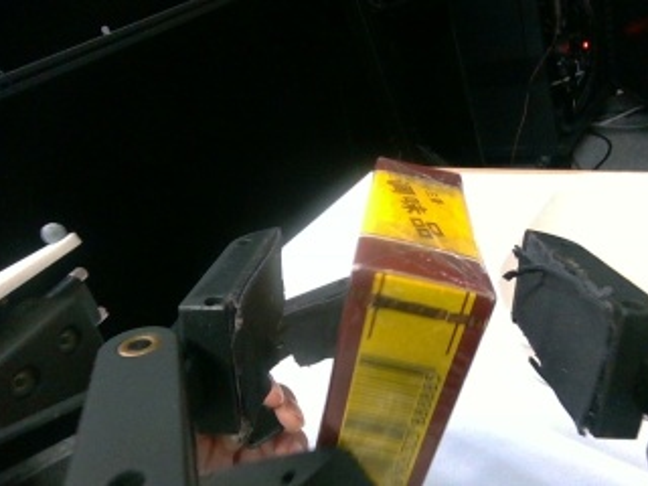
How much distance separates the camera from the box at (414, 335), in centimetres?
That's 7.2 cm.
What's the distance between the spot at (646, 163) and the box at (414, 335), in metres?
Close to 1.870 m.
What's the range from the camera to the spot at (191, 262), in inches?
45.3 in, roughly.
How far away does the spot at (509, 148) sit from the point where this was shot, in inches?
66.1 in or so.
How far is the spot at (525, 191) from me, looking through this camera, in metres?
Approximately 0.507 m.
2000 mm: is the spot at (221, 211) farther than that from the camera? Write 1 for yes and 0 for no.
0
